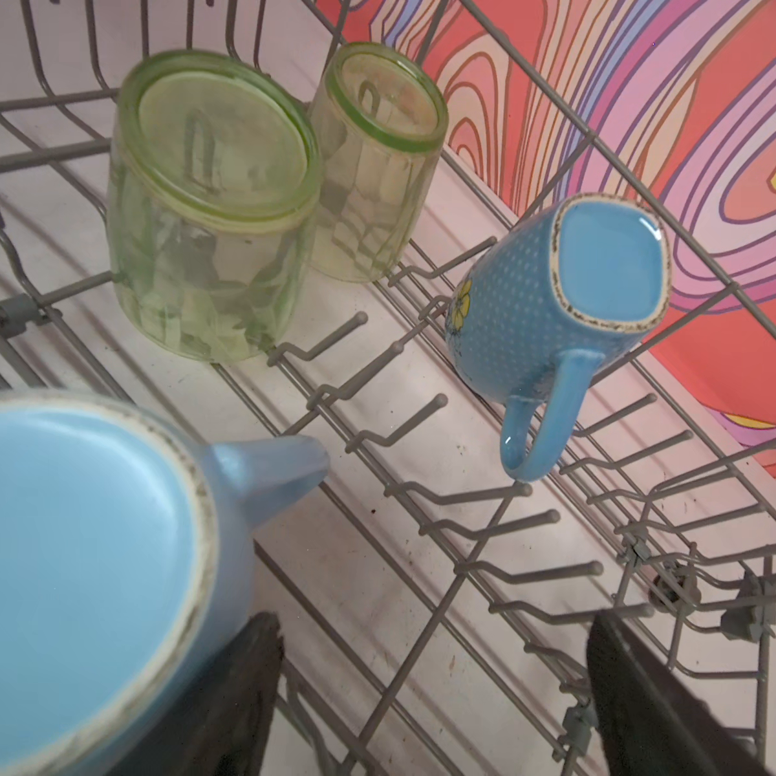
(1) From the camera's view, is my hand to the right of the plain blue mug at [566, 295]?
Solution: No
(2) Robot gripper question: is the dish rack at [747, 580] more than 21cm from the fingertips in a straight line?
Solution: Yes
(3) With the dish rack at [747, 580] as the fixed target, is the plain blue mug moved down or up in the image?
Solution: Down
